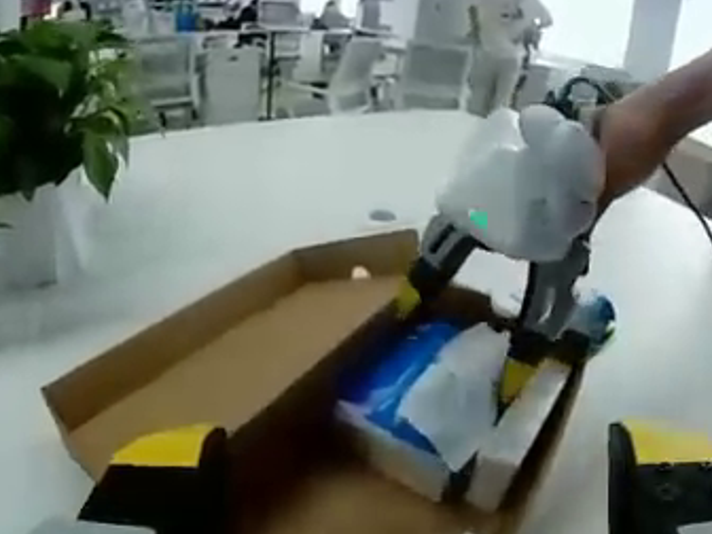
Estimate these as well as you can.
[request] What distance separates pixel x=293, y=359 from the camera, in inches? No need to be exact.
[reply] about 12 inches
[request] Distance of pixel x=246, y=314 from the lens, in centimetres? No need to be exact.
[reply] about 42 centimetres
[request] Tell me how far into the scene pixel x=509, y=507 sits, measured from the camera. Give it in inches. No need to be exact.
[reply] about 11 inches
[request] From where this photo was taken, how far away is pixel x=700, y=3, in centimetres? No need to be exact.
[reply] about 326 centimetres
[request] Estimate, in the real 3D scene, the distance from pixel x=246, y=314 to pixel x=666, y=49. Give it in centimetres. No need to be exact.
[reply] about 551 centimetres
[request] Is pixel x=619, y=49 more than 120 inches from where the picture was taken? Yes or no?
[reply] yes
